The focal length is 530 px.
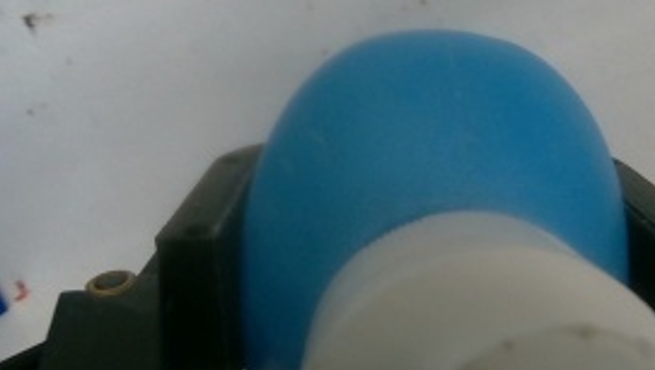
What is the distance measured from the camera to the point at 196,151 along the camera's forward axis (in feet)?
0.867

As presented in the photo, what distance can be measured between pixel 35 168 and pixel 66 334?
233 mm

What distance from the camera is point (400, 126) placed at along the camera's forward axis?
75 mm

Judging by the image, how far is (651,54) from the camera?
247 millimetres

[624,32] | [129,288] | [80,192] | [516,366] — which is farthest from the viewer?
[80,192]

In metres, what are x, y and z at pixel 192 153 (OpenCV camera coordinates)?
(-0.067, -0.016, 0.265)

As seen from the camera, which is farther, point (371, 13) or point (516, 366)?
point (371, 13)

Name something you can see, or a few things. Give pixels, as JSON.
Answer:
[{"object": "white cap", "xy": [431, 238]}]

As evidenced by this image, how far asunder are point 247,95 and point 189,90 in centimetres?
2.8

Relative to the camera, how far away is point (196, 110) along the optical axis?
26.0cm

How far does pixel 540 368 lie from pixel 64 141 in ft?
0.869

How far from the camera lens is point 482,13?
0.246 meters

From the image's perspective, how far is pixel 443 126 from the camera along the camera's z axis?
0.243 feet

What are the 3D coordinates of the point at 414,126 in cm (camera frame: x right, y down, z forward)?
(1.3, -0.8, 7.5)

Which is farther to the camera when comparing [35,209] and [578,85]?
[35,209]

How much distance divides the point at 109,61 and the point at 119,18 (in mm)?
21

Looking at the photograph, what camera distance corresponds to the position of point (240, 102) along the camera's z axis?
259mm

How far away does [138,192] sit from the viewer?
269 millimetres
